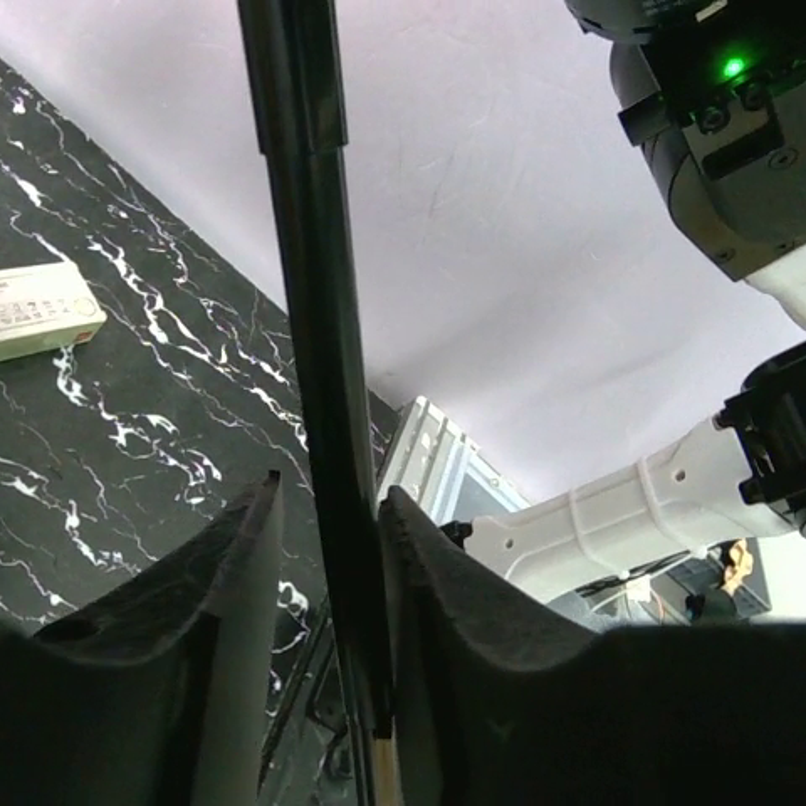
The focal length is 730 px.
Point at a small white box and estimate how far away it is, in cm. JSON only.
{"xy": [5, 314], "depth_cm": 50.6}
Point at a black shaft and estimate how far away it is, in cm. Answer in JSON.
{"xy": [336, 427], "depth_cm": 10.4}
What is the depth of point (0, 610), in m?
0.44
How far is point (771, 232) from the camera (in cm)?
20.2
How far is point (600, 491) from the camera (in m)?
0.45
